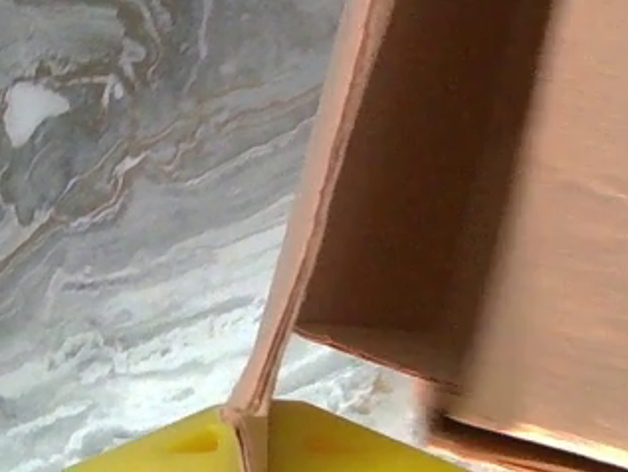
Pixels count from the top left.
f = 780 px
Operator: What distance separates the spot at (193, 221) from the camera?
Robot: about 0.213m
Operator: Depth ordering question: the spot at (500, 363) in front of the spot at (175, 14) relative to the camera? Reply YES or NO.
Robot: YES
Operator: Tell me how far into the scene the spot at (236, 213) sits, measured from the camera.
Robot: about 0.211m
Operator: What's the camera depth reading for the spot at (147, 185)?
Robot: about 0.216m
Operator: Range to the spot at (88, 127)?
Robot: about 0.221m
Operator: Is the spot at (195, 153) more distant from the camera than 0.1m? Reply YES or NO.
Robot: YES
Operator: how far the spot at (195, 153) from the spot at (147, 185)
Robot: about 0.016m
